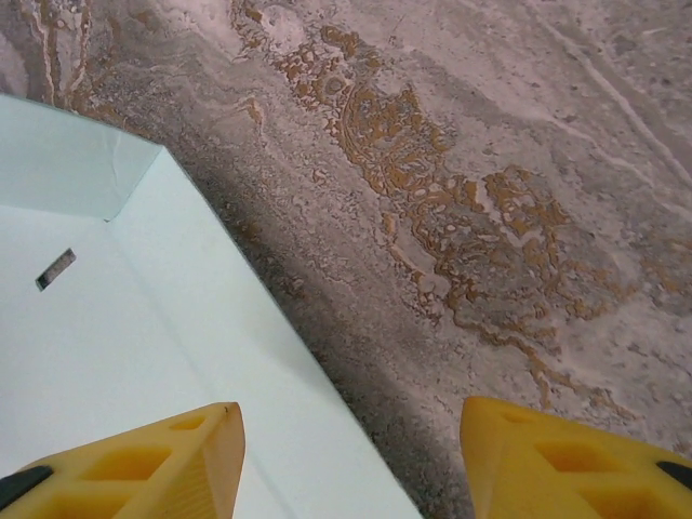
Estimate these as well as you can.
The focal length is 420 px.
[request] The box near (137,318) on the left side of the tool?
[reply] yes
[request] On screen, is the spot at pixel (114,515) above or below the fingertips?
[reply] below
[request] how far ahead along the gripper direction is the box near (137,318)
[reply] roughly 5.2cm
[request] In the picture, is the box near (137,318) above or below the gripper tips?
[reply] above
